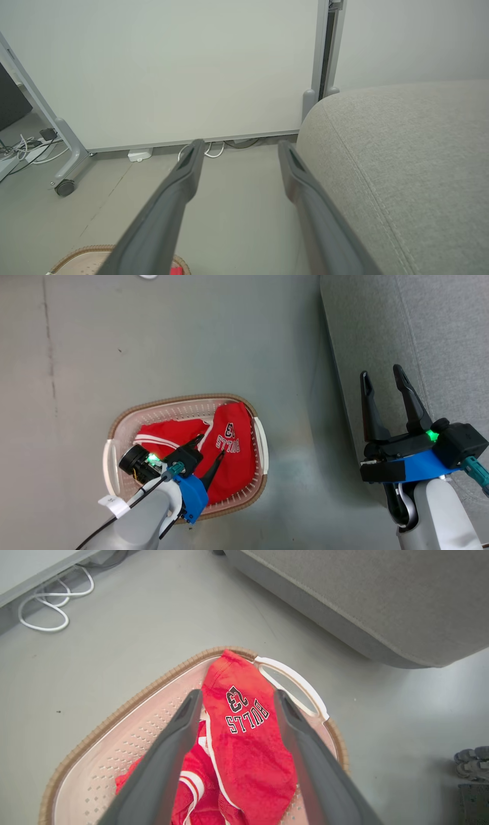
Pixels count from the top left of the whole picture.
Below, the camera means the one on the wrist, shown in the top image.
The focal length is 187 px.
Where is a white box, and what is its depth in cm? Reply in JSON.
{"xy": [140, 154], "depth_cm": 80.9}
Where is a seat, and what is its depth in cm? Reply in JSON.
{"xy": [412, 153], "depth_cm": 19.8}
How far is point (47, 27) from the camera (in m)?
0.52
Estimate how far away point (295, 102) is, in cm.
65.9
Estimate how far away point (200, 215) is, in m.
0.57
